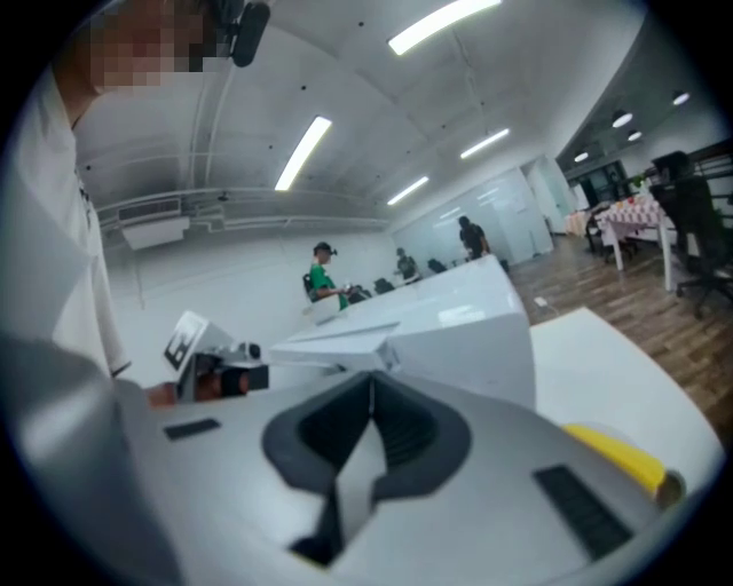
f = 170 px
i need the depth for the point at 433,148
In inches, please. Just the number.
139.0

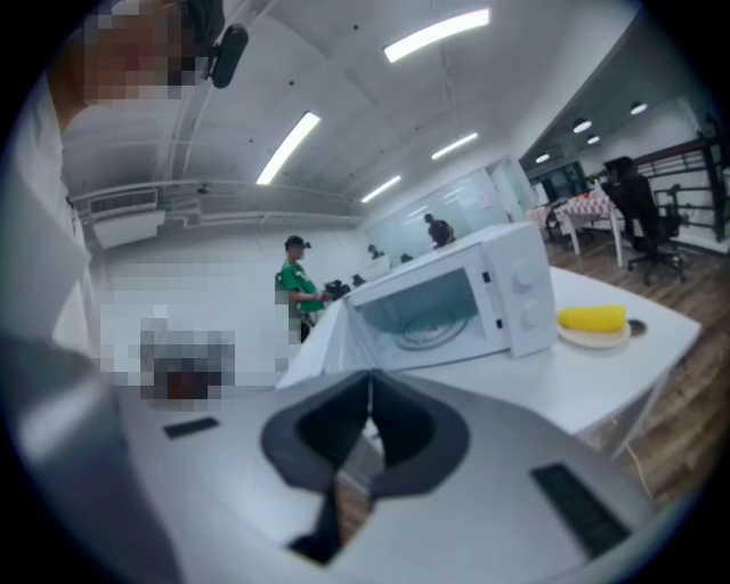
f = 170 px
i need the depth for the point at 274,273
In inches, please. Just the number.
122.5

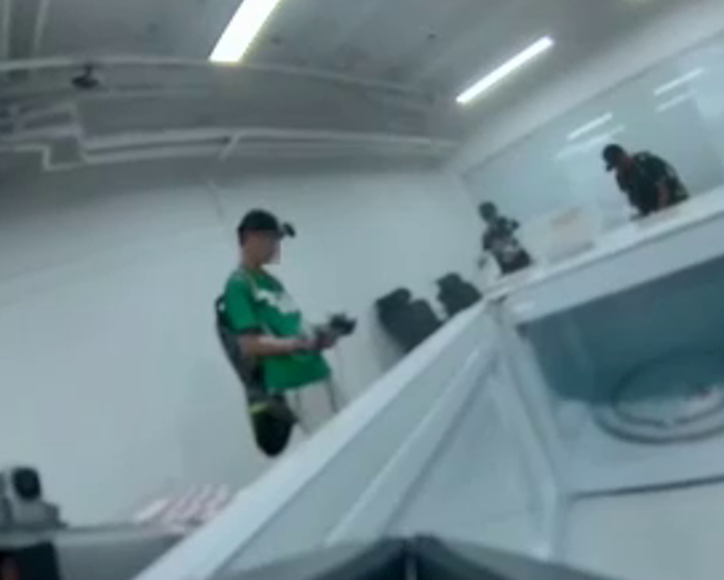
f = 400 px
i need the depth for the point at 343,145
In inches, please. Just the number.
173.0

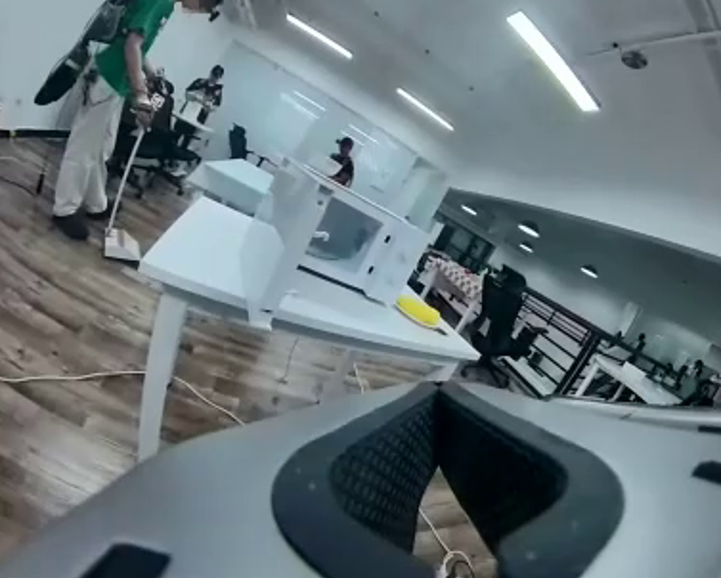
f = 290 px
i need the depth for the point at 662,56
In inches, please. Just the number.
45.4

